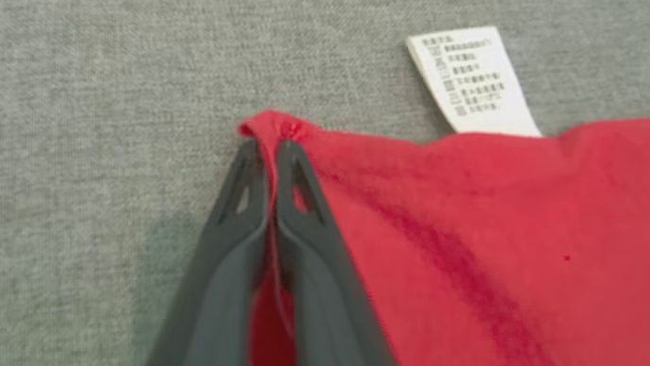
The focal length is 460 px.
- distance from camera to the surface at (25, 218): 8.4cm.
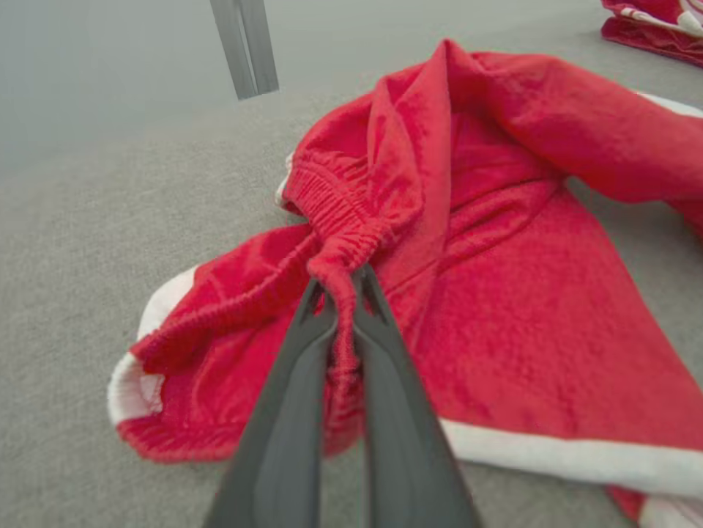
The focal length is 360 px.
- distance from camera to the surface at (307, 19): 54.1cm.
